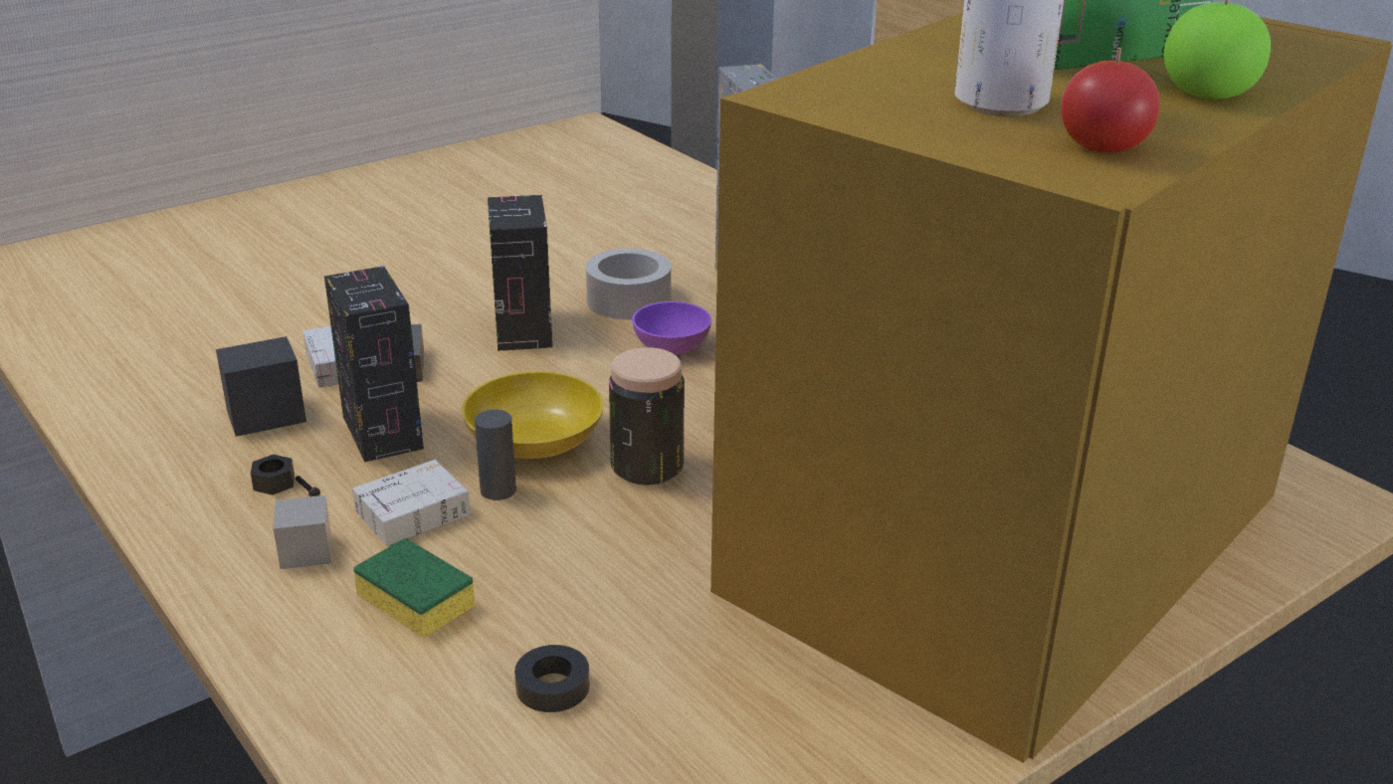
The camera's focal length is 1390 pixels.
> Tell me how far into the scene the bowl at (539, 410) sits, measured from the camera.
That's 1.50 meters.
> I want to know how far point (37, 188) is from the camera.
1.87 meters from the camera.
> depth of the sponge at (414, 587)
1.20 meters.
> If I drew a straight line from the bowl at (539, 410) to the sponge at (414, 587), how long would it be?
Around 0.35 meters.
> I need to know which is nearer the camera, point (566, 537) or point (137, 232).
Point (566, 537) is closest.
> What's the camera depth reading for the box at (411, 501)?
Looks like 1.31 meters.
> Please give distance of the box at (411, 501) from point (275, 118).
Close to 0.95 meters.
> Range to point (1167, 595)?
Its depth is about 1.21 meters.
